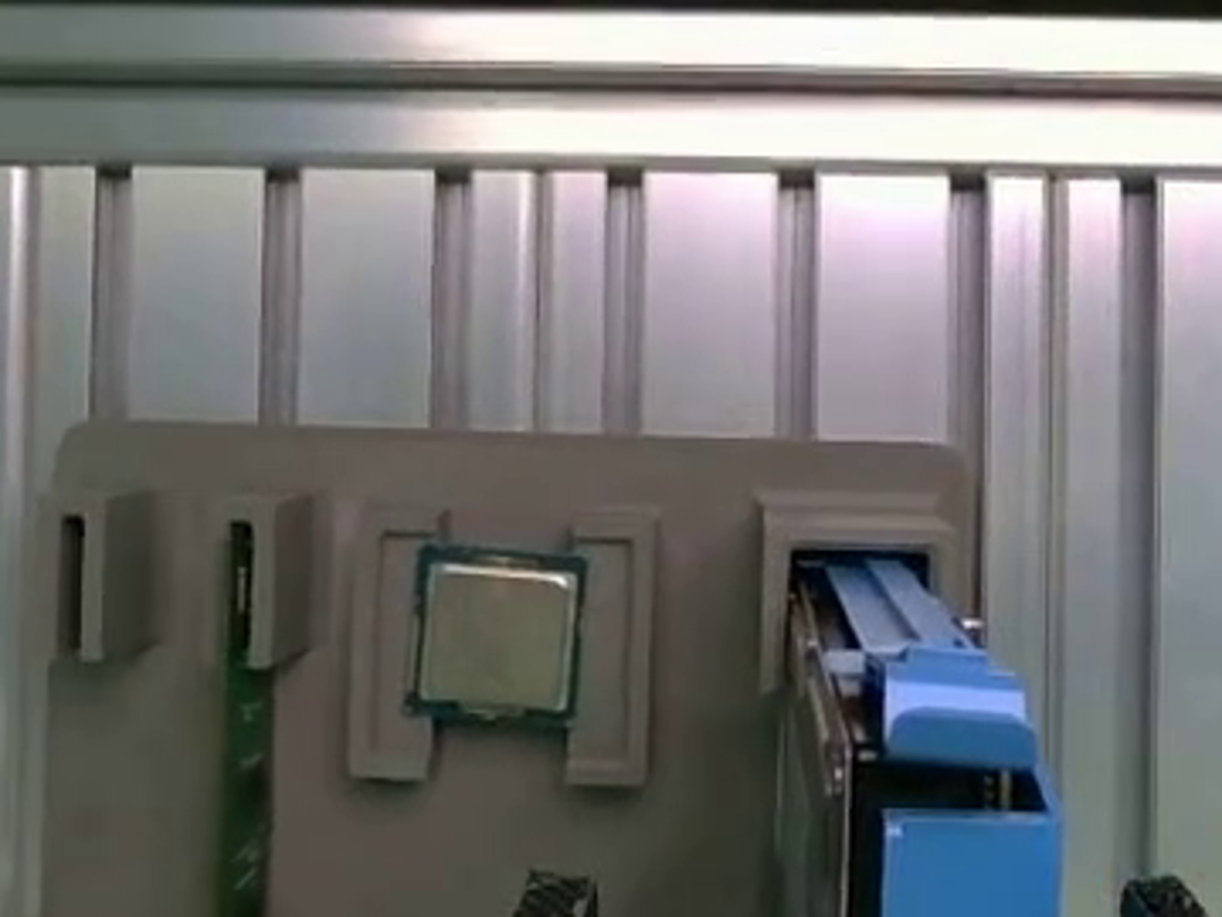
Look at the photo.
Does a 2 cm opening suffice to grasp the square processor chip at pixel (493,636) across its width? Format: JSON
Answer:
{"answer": false}
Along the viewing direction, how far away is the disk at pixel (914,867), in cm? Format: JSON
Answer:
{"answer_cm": 15.1}
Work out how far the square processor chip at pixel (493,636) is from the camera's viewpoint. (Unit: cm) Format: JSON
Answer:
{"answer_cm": 28.6}
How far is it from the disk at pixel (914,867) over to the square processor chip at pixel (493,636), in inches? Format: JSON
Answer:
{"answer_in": 6.1}
